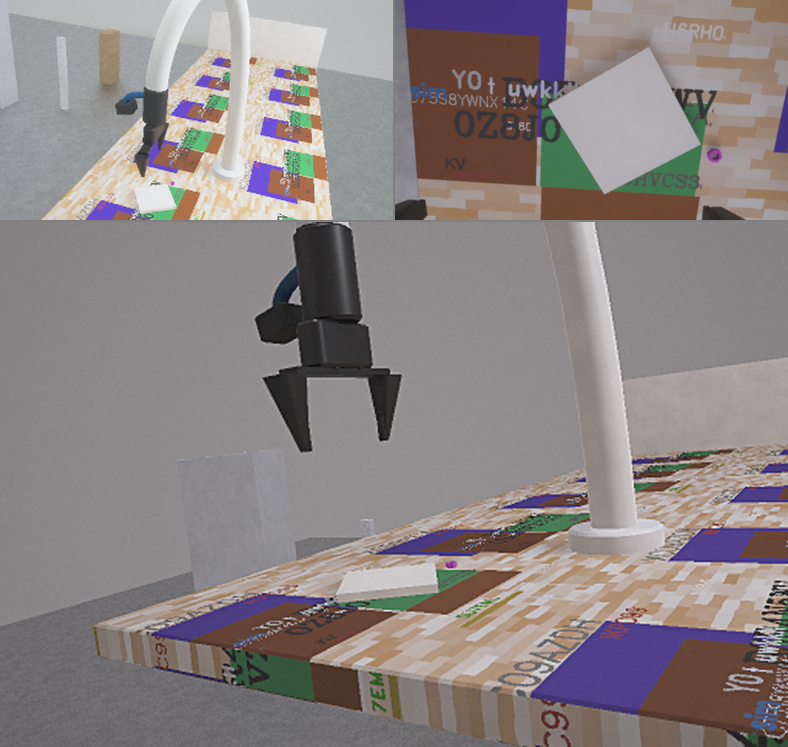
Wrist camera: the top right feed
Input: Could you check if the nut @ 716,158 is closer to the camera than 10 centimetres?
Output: Nope.
